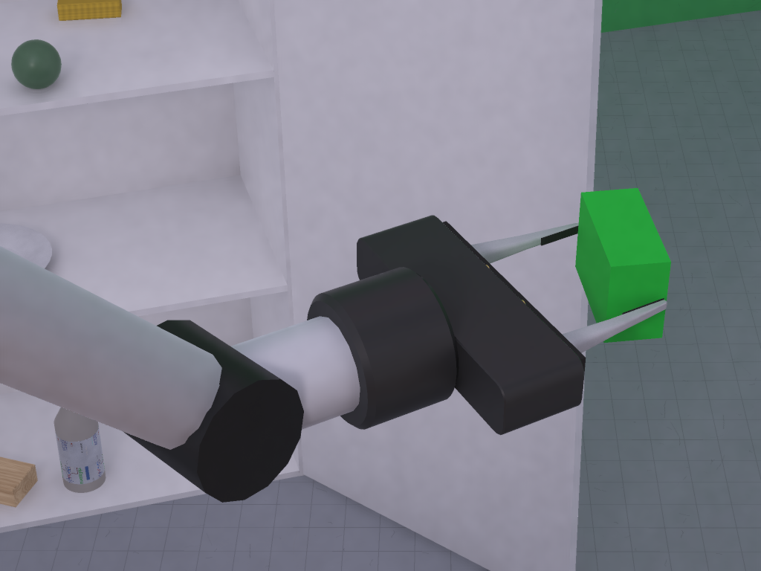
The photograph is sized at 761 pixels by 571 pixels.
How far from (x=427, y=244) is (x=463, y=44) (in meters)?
0.964

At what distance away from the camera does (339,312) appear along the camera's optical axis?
83.5 cm

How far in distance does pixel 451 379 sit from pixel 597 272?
110mm

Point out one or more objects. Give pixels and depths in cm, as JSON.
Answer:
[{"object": "block", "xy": [621, 259], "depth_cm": 88.3}]

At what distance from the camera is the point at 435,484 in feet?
7.223

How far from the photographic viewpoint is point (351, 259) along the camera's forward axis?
2113 mm

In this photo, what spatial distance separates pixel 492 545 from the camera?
7.157ft

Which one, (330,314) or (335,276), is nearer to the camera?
(330,314)

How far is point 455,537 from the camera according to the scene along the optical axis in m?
2.222

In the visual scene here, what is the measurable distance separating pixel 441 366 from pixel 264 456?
9.6 cm

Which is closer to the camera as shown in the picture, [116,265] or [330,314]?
[330,314]

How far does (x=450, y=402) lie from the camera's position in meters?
2.112

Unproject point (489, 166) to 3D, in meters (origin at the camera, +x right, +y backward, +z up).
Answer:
(0.118, -1.897, 0.129)

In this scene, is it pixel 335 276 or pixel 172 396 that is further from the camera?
pixel 335 276

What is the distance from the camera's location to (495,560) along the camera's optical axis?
7.190ft

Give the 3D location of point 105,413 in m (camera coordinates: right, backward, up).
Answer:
(-0.116, -0.736, -0.054)

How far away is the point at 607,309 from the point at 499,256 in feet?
0.225

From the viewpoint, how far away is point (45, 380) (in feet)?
2.268
